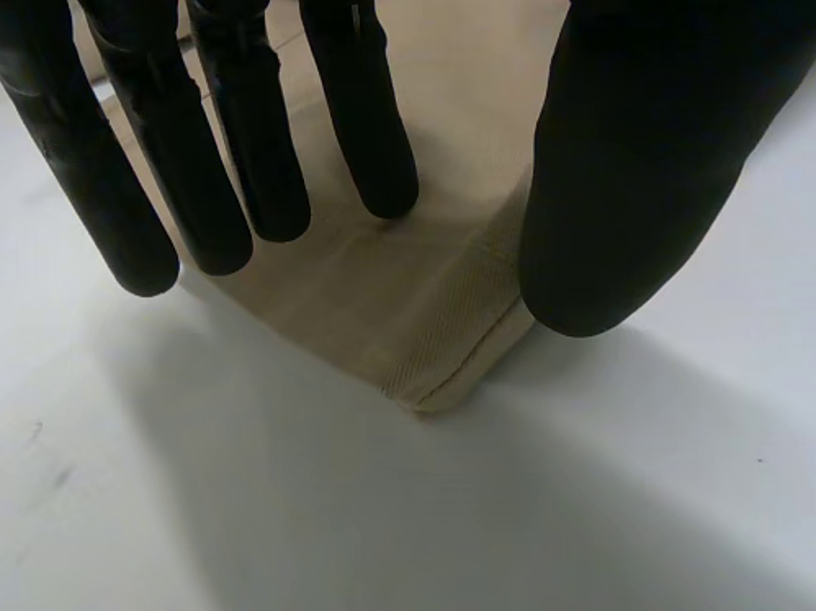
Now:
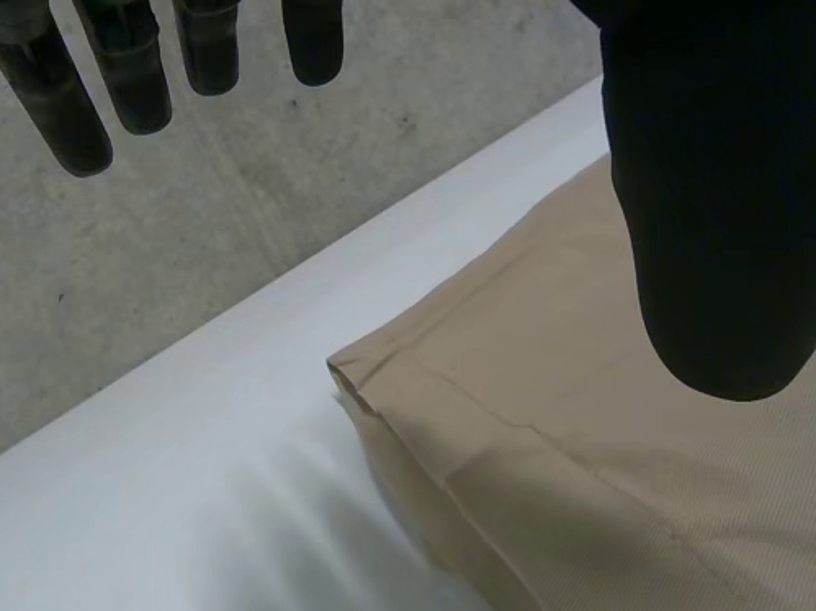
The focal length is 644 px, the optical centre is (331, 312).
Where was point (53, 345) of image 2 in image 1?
out of view
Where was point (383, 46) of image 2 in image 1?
out of view
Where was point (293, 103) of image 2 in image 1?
out of view
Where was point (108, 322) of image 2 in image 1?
out of view
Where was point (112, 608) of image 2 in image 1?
out of view
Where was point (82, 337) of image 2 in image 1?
out of view
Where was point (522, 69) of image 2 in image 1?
out of view
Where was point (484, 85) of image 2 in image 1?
out of view
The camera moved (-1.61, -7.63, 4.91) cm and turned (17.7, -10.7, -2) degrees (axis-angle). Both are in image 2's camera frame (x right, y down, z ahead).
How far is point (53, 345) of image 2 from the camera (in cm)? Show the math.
Match in image 1: out of view, so can't triangulate
Depth ≈ 62.7 cm
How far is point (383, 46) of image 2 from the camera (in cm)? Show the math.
Match in image 1: out of view, so can't triangulate
Depth ≈ 71.9 cm
